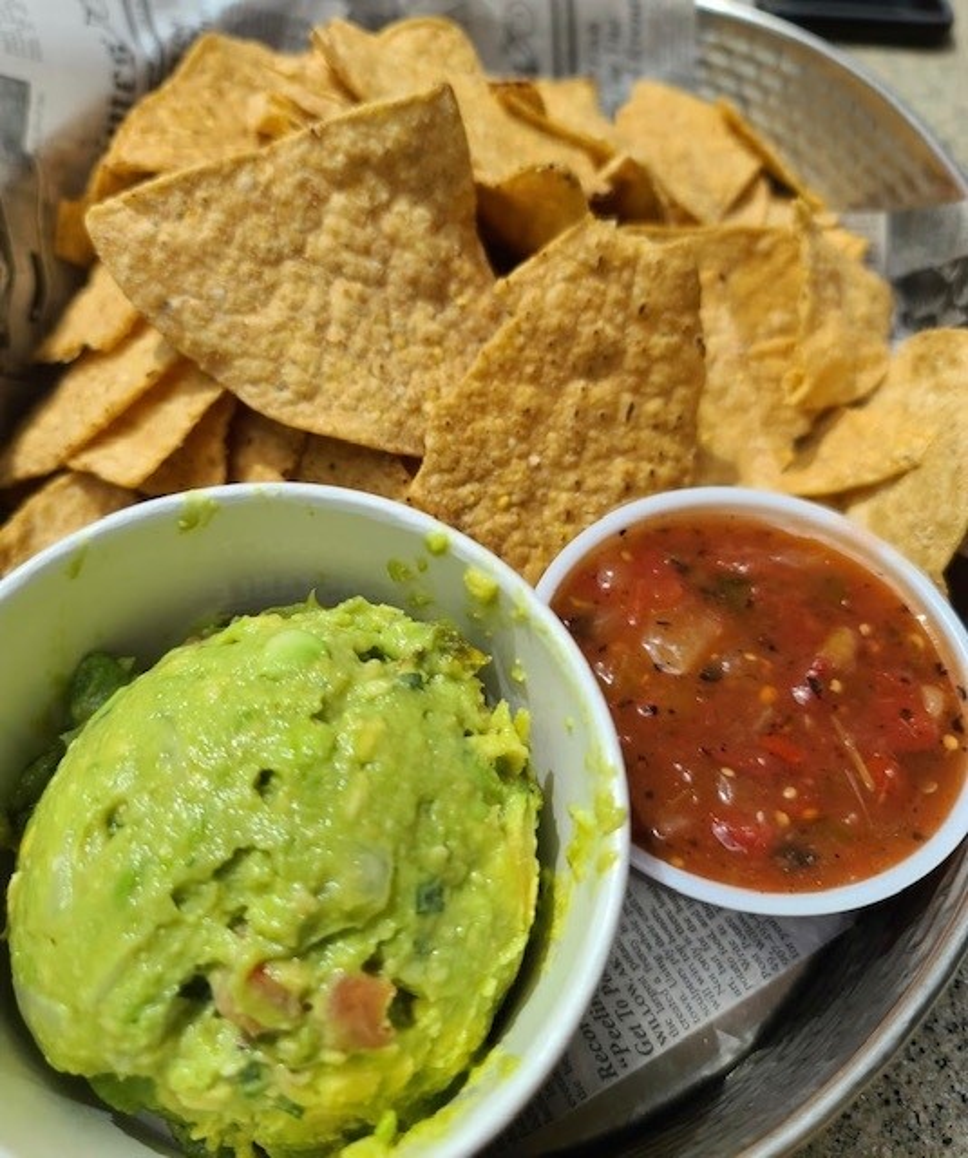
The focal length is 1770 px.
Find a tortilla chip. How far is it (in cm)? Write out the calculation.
Location: (317, 270)
Opposite edges: (104, 259), (491, 274)
Span in pixels = sqrt((491 - 104)^2 + (274 - 259)^2) = 387 px
True span ≈ 6.8 cm
Distance from the camera = focal length * true span / span in pixels = 1770 * 6.8 / 387 = 31.1 cm
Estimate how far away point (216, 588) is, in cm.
27.9
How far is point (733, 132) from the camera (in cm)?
37.6
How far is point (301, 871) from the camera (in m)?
0.24
